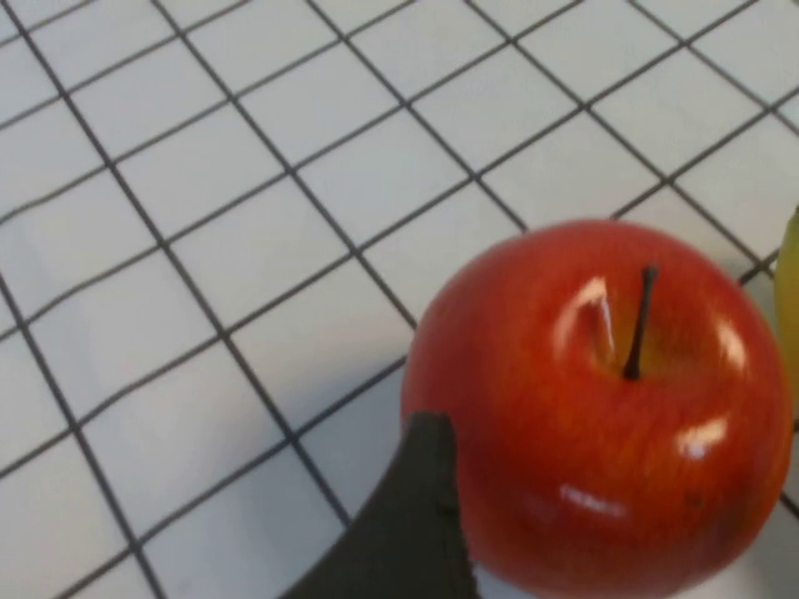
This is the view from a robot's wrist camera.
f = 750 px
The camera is 20.6 cm above the table.
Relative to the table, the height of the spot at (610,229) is 7.0 cm.
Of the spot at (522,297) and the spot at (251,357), the spot at (522,297) is higher.
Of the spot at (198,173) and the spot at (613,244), the spot at (613,244) is higher.
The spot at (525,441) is 7.2 cm above the table.
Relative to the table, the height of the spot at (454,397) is 6.8 cm.
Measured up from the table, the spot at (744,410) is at 6.9 cm.
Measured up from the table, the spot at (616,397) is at 7.3 cm.
